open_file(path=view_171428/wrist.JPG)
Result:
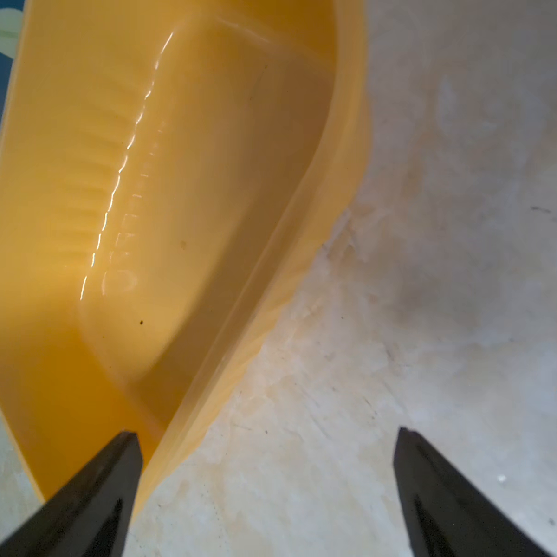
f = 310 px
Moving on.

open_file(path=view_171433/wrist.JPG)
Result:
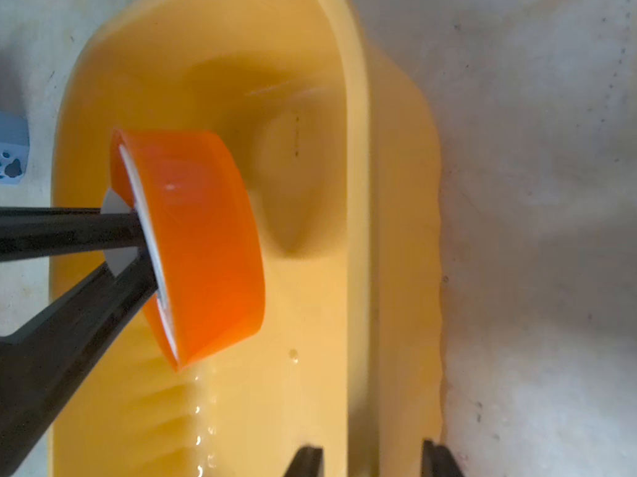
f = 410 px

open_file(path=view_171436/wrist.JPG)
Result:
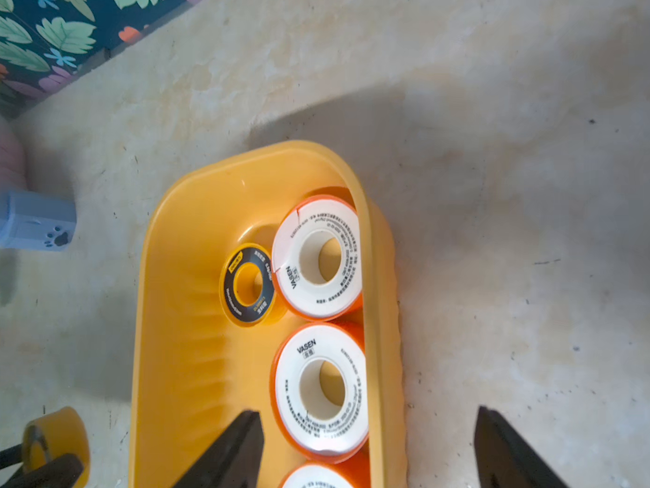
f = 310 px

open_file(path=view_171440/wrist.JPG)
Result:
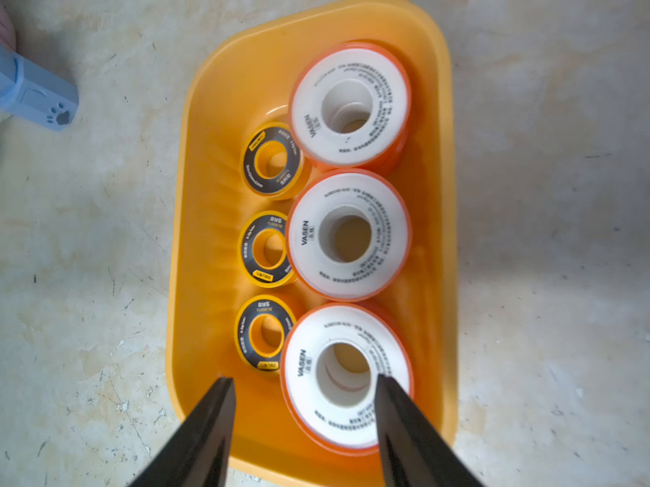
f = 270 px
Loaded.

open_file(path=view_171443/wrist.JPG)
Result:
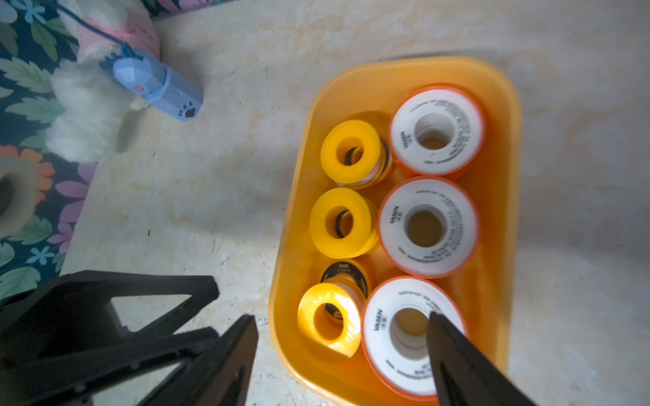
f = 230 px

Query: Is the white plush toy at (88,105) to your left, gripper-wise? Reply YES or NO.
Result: YES.
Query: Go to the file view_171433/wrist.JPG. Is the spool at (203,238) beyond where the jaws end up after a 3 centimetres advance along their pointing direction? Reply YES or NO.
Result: YES.
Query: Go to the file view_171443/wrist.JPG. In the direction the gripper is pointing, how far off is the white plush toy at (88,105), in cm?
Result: Approx. 23.9 centimetres.
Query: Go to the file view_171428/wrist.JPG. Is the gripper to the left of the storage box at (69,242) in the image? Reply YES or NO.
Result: NO.
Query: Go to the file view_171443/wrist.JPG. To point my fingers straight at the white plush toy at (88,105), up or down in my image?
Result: Up.
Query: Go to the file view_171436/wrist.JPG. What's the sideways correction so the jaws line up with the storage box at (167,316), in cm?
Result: Left by 13.0 centimetres.
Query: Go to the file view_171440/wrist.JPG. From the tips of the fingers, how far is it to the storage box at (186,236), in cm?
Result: Approx. 12.3 centimetres.
